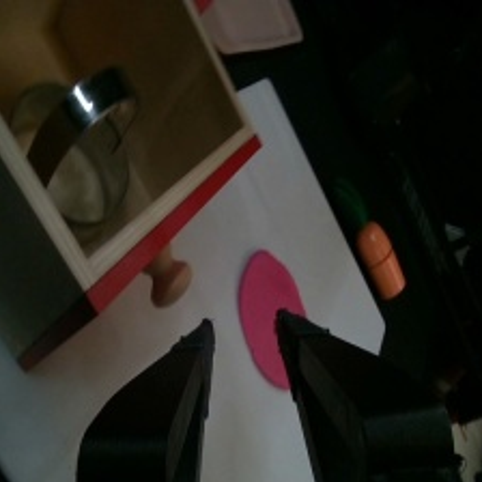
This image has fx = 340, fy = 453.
### For my lab report, what is the width of the orange toy food?
(1) 1.4 in
(2) 3.0 in
(3) 6.3 in
1

### What is the distance between the camera and the white board?
(1) 14.6 in
(2) 30.0 in
(3) 7.1 in
(4) 61.9 in
1

### For the log: distance between the metal cutter at (84, 132) and the dough at (270, 347)?
(1) 7.1 in
(2) 12.6 in
1

### Tell me which of the dough and the orange toy food sits nearer to the lens.
(1) the dough
(2) the orange toy food
1

### What's the distance from my viewpoint to the metal cutter?
(1) 1.1 in
(2) 2.2 in
(3) 9.9 in
(4) 4.7 in
4

